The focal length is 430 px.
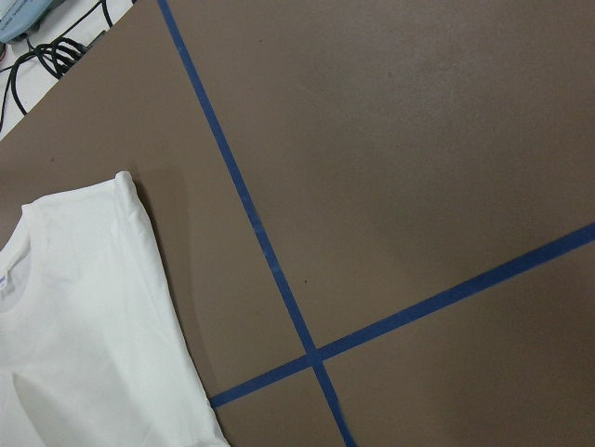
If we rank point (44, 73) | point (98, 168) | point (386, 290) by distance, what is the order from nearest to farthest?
1. point (386, 290)
2. point (98, 168)
3. point (44, 73)

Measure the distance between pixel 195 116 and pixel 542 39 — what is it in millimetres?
289

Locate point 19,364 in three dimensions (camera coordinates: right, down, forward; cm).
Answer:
(-33.2, 16.9, 50.7)

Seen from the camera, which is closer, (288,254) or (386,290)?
(386,290)

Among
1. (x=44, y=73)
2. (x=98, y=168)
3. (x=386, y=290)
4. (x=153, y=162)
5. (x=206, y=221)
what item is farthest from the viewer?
(x=44, y=73)

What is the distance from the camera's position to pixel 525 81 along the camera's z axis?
0.29 meters

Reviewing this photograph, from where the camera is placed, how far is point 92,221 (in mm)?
463

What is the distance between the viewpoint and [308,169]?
1.161 ft

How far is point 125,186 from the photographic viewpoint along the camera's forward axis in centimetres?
40.8

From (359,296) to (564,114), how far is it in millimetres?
185

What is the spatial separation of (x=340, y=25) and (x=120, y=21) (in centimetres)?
26.0

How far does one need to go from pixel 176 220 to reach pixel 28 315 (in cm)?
24.8

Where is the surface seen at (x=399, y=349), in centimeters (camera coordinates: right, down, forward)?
(7.3, 9.3, 31.3)

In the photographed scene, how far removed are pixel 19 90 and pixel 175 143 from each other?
47.4cm

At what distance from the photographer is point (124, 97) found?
45.3 cm

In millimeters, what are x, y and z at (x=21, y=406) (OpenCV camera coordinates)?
(-324, 216, 500)

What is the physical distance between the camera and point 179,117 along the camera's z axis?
418 mm

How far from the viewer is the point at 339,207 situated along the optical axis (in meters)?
0.34

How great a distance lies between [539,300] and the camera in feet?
0.91

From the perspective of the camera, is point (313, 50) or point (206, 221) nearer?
point (313, 50)

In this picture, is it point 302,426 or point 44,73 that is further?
point 44,73

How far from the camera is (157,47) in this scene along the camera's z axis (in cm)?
43.6

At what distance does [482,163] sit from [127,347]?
36.3 centimetres
